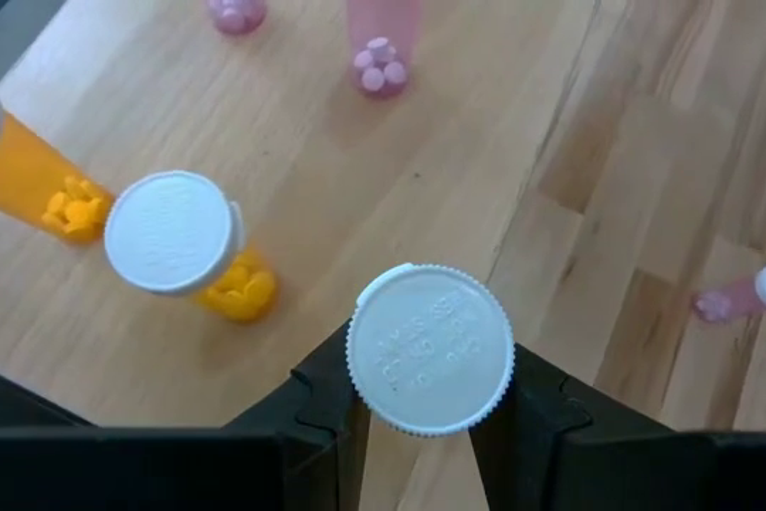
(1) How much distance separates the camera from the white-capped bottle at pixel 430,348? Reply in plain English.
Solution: Looking through the camera, the white-capped bottle at pixel 430,348 is about 7.1 centimetres away.
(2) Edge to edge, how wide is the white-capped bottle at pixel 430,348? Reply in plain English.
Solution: In reality, the white-capped bottle at pixel 430,348 is 2.6 centimetres wide.
